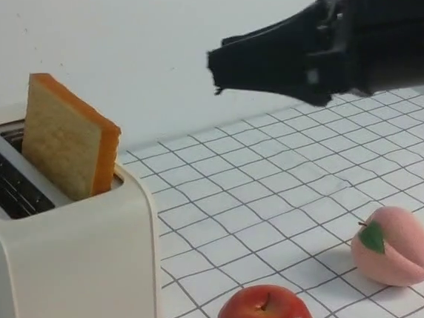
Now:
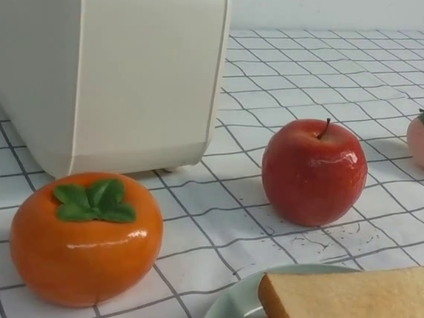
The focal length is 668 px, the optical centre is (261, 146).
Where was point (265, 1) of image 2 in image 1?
[198, 105]
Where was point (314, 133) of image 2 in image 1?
[258, 305]
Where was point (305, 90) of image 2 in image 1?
[250, 205]
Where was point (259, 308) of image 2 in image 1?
out of view
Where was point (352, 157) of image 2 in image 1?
out of view
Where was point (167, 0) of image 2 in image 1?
[92, 232]
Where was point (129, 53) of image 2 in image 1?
[64, 289]
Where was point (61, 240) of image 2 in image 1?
out of view
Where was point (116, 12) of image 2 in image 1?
[44, 260]
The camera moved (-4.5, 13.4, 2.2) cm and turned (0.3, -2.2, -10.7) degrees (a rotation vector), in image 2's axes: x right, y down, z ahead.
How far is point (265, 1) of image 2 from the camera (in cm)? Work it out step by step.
In image 1: (198, 105)
Lens distortion: small
Corrected for the turn = (198, 105) rotated by (-0.3, 2.2, 10.7) degrees = (232, 100)
Shift in y = 100 - 1 = 99 px
Pixels from centre = 100 - 146 = -46 px
Depth = (focal length * move down - pixels from centre * move ahead) / shift = (668 * 13.4 - (-46) * 2.2) / 99 = (8951.2 - (-101.2)) / 99 = 9052.4 / 99 = 91.4 cm
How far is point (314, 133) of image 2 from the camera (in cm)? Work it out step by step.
In image 1: (258, 305)
Lens distortion: small
Corrected for the turn = (258, 305) rotated by (-0.3, 2.2, 10.7) degrees = (254, 308)
Shift in y = 308 - 133 = 175 px
Pixels from centre = 308 - 146 = 162 px
Depth = (focal length * move down - pixels from centre * move ahead) / shift = (668 * 13.4 - 162 * 2.2) / 175 = (8951.2 - 356.4) / 175 = 8594.8 / 175 = 49.1 cm
